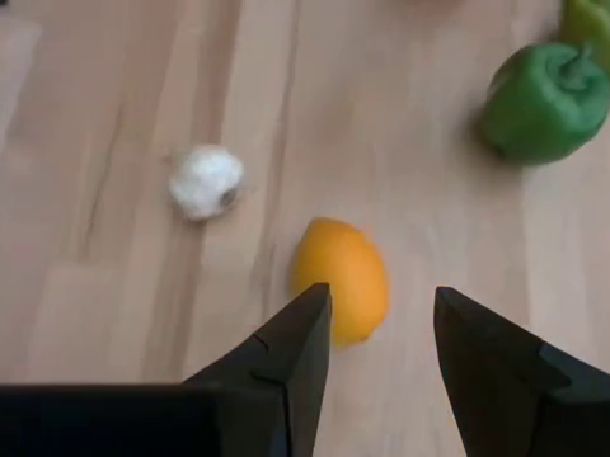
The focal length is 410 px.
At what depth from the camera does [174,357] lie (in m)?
0.27

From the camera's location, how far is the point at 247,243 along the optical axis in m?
0.29

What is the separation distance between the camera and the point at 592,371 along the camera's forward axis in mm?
60

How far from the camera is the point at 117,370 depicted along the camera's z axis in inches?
10.28

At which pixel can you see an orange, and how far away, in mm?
[342, 278], 231 mm

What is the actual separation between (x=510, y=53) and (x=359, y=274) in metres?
0.26

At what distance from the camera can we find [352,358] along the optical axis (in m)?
0.27

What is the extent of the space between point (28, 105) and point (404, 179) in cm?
27.0

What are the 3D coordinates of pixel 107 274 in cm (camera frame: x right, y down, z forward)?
(-12.5, 3.0, 27.7)

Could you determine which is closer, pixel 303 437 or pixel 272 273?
pixel 303 437

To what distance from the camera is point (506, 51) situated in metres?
0.34

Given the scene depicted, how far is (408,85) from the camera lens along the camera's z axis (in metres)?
0.33

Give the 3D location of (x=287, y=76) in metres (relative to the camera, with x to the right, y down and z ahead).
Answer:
(-0.012, -0.118, 0.324)

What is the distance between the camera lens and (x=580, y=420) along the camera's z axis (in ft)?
0.16

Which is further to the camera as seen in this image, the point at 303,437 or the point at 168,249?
the point at 168,249

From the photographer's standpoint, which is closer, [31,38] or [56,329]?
[56,329]

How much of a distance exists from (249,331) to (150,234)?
9.3 centimetres

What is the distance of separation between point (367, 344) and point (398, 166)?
0.13 m
